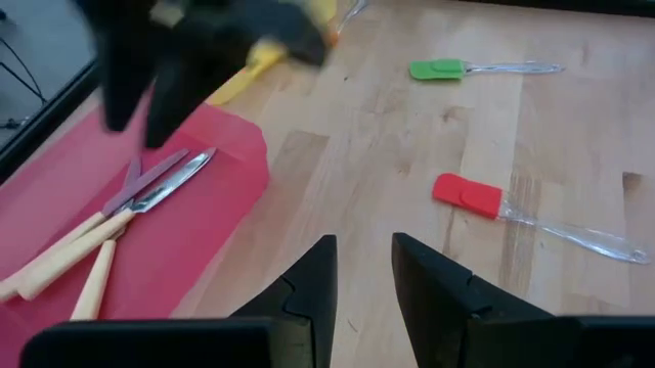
the shiny blade near (199, 162) lateral side vs the fingertips: left
left or right from the gripper to the cream-handled knife near (48, 270): left
the green spatula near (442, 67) lateral offset relative to the gripper: right: 0.123 meters
the cream-handled knife near (48, 270) depth from viewpoint: 0.293 meters
forward fingertip travel left to the shiny blade near (199, 162): 0.254 meters
Image up/down needed from the gripper axis for the green spatula: up
